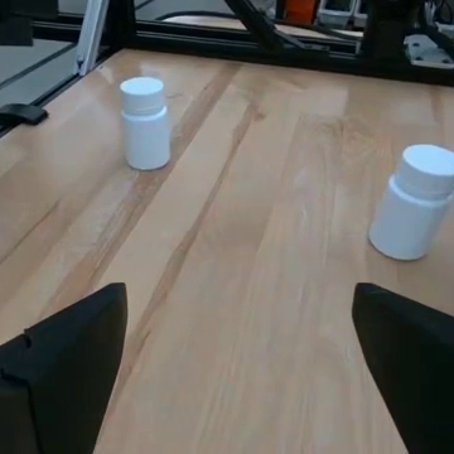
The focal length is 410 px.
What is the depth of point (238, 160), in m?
0.376
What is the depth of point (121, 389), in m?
0.215
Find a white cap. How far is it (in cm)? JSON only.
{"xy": [141, 88], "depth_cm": 32.6}
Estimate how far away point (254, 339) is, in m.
0.236
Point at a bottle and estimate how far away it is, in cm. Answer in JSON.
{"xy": [419, 194], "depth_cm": 24.9}
